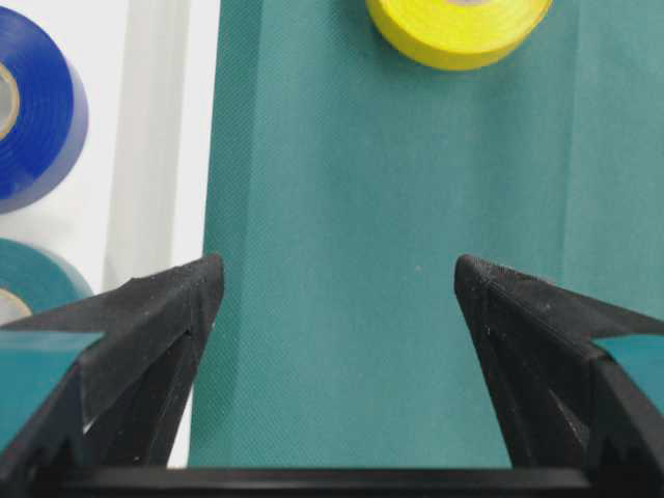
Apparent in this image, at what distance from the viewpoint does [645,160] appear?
264 mm

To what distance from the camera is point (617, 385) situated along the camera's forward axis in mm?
89

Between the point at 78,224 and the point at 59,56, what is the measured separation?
60mm

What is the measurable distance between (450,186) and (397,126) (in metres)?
0.031

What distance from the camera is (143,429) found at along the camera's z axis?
12.7 cm

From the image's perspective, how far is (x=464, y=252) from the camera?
25.6 centimetres

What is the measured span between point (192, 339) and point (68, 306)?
32 mm

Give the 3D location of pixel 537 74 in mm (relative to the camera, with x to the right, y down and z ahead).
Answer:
(87, -69, 265)

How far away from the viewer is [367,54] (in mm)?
261

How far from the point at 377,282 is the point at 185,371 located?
0.404 ft

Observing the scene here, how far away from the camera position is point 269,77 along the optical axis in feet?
0.844

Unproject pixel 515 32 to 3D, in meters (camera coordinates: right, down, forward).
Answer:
(0.073, -0.079, 0.246)

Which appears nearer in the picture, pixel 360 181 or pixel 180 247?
pixel 180 247

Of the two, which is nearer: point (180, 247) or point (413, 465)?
point (180, 247)

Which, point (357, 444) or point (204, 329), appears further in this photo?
point (357, 444)

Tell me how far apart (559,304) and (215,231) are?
0.155 m

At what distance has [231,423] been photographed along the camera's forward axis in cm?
24.2

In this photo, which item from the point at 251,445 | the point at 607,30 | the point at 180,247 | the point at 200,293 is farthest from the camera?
the point at 607,30

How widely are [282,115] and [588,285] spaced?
5.37 inches

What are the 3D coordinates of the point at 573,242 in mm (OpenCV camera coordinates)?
(99, -1, 259)

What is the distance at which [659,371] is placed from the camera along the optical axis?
0.090 meters

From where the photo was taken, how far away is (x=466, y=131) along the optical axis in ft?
0.856

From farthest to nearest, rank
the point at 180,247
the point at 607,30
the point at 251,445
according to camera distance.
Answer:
1. the point at 607,30
2. the point at 251,445
3. the point at 180,247
